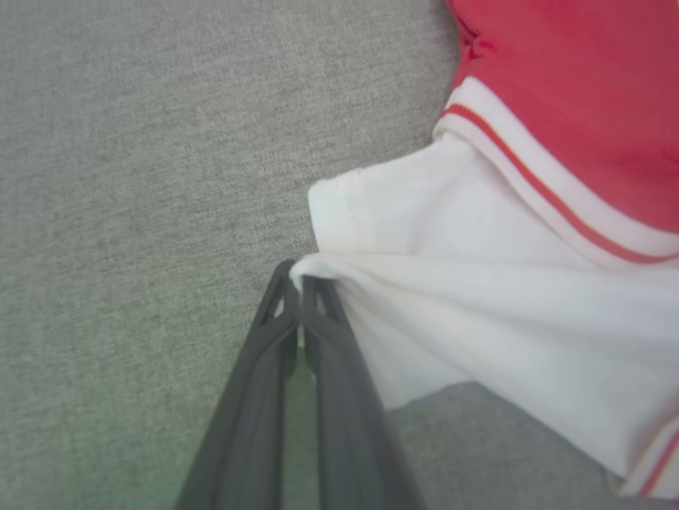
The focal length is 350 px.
Input: Depth check: which is nearer the camera, the sleeve hem located at x=336, y=221 or point x=39, y=47?
(A) the sleeve hem located at x=336, y=221
(B) point x=39, y=47
Output: A
Input: depth check: point x=34, y=30 vs point x=523, y=455, which is farther
(A) point x=523, y=455
(B) point x=34, y=30
Output: B
Input: What is the depth value of point x=29, y=378?
(A) 9.8 cm
(B) 35.2 cm
(C) 18.6 cm
Output: A
